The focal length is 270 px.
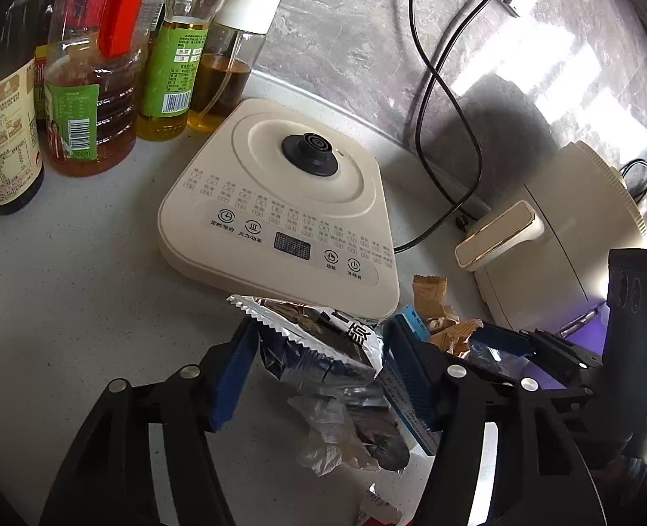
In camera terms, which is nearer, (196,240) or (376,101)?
(196,240)

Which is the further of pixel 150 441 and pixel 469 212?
pixel 469 212

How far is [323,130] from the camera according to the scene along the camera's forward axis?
0.271 m

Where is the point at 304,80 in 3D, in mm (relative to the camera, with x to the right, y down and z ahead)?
(-22, -206, 248)

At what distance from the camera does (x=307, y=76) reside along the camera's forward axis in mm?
244

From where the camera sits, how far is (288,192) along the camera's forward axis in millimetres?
186

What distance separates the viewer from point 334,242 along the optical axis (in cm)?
18.2

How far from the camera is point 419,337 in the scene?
0.173 meters

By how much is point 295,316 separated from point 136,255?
0.353 feet

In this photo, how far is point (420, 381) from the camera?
80 millimetres

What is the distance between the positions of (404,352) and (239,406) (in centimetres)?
9.0

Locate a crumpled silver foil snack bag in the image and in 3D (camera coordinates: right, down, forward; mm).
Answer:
(318, 339), at (-2, 30, 101)

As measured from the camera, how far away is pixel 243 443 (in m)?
0.111

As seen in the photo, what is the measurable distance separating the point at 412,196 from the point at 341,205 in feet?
0.620

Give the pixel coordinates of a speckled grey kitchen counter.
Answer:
[85, 287]

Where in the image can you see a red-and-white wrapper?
(378, 512)

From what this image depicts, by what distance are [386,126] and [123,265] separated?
0.316 meters

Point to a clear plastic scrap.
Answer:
(326, 434)

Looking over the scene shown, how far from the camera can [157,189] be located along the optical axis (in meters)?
0.162

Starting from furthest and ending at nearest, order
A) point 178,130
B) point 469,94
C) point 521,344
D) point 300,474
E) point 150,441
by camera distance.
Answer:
point 469,94 → point 178,130 → point 521,344 → point 300,474 → point 150,441

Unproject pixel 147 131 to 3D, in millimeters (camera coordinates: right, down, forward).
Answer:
(-150, -110, 168)
